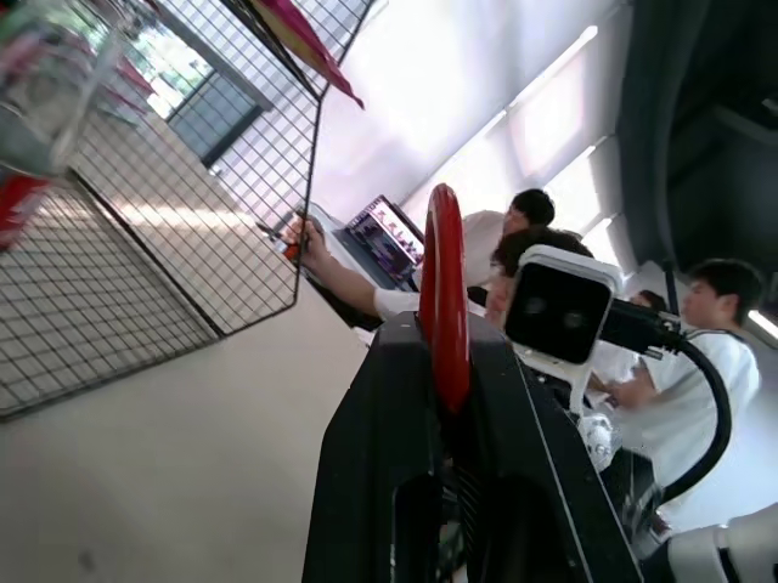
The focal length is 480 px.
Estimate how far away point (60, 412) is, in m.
0.22
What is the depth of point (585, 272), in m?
0.20
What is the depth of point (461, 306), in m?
0.07
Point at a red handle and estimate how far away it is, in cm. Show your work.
Position in the image: (439, 330)
Opposite edges: (437, 186), (447, 407)
Span in the image = sqrt((447 - 437)**2 + (407 - 186)**2) = 221 px
Real span ~ 3.4 cm
Depth = focal length * real span / span in the image = 480 * 3.4 / 221 = 7.4 cm
